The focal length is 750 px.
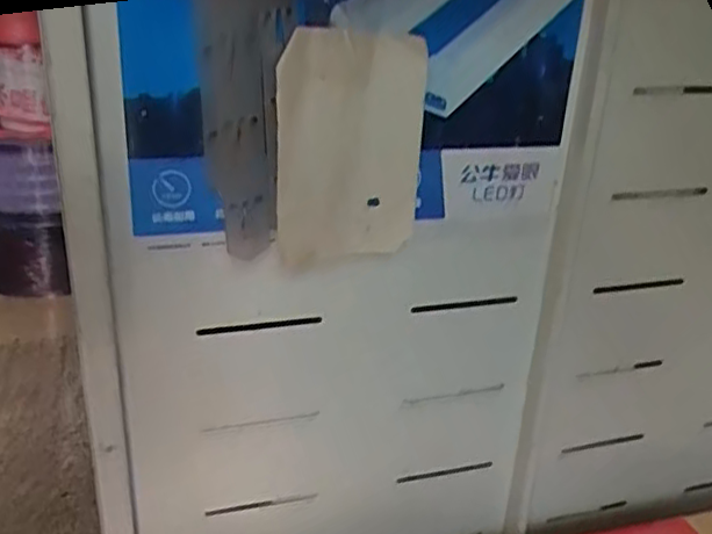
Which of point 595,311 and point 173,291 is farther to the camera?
point 595,311

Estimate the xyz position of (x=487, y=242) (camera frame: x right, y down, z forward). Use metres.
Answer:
(0.096, -0.018, 0.546)

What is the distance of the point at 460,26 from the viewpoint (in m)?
0.479

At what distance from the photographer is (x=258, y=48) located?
41.3 cm

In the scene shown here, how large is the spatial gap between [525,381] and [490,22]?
0.286 metres

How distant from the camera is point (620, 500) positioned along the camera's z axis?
27.93 inches

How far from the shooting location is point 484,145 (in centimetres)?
51.6

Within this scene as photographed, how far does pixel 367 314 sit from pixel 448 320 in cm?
6.8

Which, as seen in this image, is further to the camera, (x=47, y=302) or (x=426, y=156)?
(x=47, y=302)

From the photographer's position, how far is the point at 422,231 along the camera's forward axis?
52.1cm

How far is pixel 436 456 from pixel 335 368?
128 mm

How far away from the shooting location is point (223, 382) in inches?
21.04

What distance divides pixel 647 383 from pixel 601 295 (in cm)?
11.7

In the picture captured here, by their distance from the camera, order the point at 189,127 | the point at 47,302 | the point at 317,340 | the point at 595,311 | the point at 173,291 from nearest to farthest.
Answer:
the point at 189,127 → the point at 173,291 → the point at 317,340 → the point at 595,311 → the point at 47,302

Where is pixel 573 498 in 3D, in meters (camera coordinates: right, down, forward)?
(0.198, 0.212, 0.683)

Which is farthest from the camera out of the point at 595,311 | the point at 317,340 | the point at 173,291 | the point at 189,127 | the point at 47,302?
the point at 47,302

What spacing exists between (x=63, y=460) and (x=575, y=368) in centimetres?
94.1

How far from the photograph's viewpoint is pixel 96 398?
0.487 meters

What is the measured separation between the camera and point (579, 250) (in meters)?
0.562

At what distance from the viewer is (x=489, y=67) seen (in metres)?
0.497

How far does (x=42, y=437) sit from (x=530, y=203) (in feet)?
3.511

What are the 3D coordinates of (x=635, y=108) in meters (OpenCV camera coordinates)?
(0.199, -0.112, 0.531)

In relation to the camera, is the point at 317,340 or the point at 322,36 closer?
the point at 322,36
